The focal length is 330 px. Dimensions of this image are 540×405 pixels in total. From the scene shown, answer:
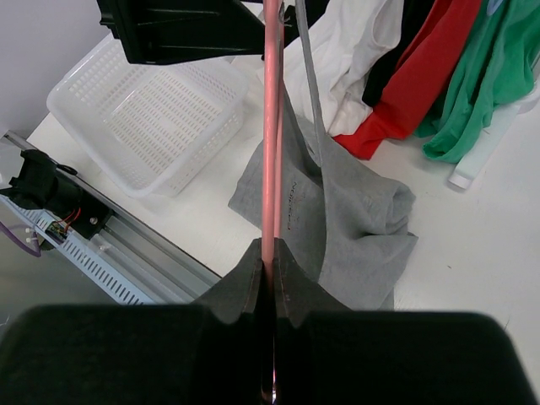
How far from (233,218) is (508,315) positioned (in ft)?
1.344

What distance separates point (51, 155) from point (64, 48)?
0.919 ft

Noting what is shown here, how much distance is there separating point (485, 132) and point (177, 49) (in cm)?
46.8

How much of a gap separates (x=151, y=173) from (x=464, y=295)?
1.800ft

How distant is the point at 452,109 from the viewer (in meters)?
0.394

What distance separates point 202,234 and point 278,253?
45.3 cm

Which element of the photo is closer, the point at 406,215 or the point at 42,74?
the point at 406,215

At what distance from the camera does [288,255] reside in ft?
0.391

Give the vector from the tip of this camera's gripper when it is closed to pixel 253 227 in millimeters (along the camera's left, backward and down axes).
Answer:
(27, -390, 16)

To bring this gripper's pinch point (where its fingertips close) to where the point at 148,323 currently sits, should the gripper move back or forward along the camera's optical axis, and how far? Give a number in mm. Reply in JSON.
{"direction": "back", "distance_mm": 117}

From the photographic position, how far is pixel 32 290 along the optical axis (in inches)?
23.72

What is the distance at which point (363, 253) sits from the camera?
42.1 centimetres

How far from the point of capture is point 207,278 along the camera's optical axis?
526mm

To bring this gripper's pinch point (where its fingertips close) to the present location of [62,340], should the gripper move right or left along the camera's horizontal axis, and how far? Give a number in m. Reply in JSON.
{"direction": "left", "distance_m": 0.019}

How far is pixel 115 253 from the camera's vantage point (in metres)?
0.581

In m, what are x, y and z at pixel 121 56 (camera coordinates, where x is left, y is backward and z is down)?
(0.302, -0.662, -0.306)

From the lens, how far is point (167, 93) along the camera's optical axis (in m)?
0.685

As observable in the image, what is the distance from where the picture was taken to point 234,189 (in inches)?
22.55

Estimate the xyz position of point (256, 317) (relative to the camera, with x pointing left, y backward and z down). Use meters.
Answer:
(0.003, -0.072, 0.024)

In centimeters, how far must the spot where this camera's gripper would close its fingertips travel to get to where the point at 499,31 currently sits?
31.6

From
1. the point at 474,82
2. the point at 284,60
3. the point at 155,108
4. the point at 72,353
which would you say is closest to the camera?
the point at 72,353

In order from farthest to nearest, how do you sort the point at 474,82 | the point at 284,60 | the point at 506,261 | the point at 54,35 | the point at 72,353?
the point at 54,35
the point at 284,60
the point at 506,261
the point at 474,82
the point at 72,353

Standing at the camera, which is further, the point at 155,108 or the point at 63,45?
the point at 63,45

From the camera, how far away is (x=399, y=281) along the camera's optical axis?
1.510 feet

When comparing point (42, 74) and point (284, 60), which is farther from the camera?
point (42, 74)

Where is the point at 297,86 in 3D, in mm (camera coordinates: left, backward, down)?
(-48, -602, -220)

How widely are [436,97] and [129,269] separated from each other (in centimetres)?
54.1
